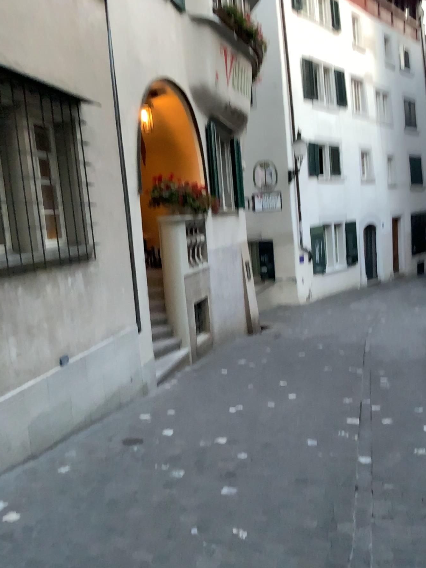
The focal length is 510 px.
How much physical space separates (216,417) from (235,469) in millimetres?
1233

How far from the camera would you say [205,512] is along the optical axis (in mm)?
3035

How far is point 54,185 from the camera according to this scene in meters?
4.40

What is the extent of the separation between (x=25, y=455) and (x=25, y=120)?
2565 millimetres

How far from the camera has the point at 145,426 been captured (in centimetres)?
471

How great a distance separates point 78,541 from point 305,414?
107 inches

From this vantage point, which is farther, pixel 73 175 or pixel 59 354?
pixel 73 175

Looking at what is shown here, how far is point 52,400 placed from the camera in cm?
418

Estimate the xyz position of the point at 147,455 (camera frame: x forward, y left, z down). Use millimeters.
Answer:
(4009, 511, 1336)

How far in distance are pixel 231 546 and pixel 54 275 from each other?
8.55ft

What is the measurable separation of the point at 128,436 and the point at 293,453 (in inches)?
56.3

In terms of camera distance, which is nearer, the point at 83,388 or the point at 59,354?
the point at 59,354

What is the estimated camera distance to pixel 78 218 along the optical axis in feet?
15.7

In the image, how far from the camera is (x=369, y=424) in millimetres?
4580

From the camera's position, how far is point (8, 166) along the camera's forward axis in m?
3.69

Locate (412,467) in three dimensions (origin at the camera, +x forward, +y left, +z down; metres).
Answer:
(3.65, -1.42, 1.30)

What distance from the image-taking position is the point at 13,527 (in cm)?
286

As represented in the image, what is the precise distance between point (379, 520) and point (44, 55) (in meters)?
4.27

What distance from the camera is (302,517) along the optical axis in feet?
9.74

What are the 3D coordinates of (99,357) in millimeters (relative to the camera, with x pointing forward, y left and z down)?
(5002, 1109, 717)
